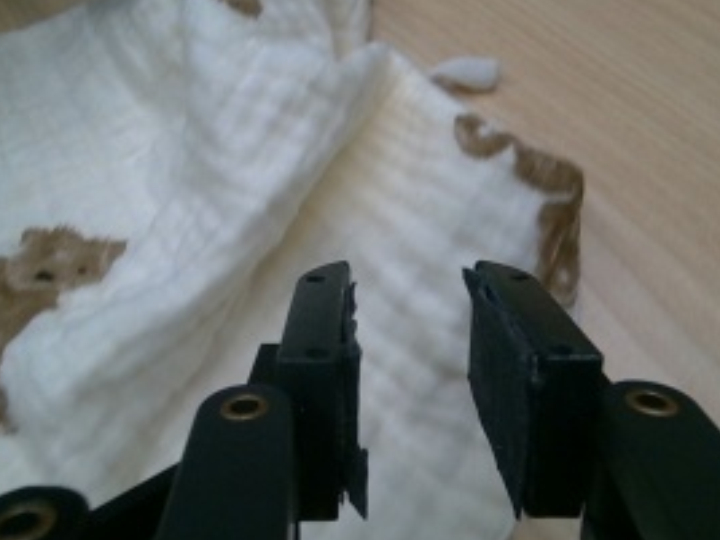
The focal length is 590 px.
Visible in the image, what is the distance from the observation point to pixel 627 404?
0.069 metres

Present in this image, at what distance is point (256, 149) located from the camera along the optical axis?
0.146 metres

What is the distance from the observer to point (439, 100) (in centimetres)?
17.6

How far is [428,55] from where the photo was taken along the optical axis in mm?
210

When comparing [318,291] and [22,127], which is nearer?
[318,291]

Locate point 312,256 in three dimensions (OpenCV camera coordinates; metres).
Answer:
(-0.014, -0.004, 0.173)

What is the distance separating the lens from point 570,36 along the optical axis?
0.682ft

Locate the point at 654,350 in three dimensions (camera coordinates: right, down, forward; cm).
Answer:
(7.6, 2.1, 15.1)

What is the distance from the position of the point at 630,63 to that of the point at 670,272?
82 millimetres

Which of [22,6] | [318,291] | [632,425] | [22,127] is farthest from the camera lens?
[22,6]

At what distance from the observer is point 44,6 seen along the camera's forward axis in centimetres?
24.7

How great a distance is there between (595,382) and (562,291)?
93 mm

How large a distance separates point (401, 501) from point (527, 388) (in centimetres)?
8.0

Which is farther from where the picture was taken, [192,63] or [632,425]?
[192,63]

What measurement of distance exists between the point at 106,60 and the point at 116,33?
0.050ft

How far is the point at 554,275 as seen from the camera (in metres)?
0.159

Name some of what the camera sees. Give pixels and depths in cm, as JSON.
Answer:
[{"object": "cloth", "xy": [127, 189], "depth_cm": 19.4}]

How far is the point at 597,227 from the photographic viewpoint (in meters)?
0.170
